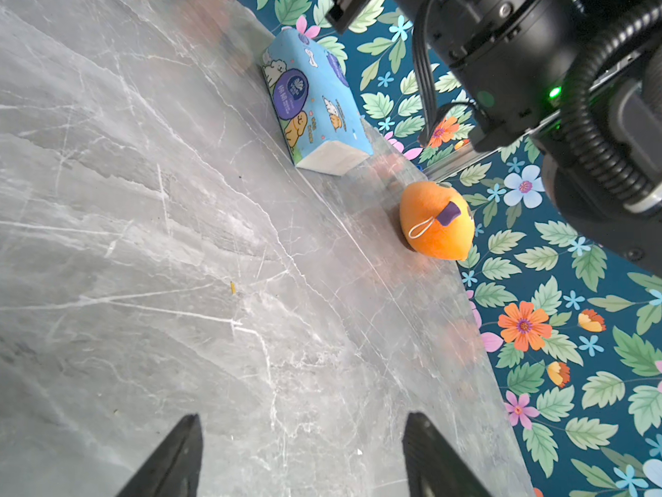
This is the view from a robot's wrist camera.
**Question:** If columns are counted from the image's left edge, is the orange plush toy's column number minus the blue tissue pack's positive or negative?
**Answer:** Positive

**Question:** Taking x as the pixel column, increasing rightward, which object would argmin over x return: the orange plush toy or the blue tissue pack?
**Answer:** The blue tissue pack

